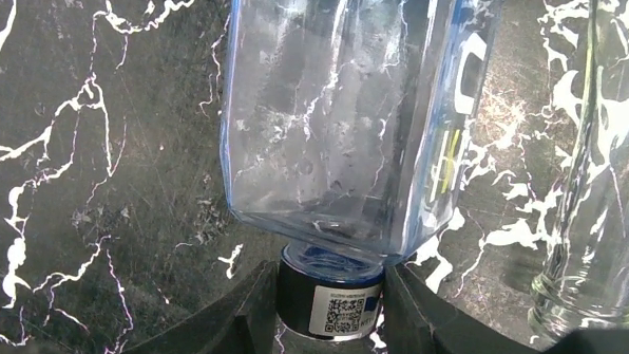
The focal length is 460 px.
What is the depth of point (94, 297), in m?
0.203
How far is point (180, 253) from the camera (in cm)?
19.4
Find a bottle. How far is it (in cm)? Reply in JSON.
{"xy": [363, 30], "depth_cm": 10.1}
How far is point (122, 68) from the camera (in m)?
0.183
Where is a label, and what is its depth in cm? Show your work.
Position in the image: (344, 308)
Edges: (312, 311), (378, 309)
Span in the image = sqrt((378 - 312)**2 + (311 - 309)**2) = 66 px
True span ~ 1.9 cm
Depth = focal length * true span / span in the image = 460 * 1.9 / 66 = 13.2 cm
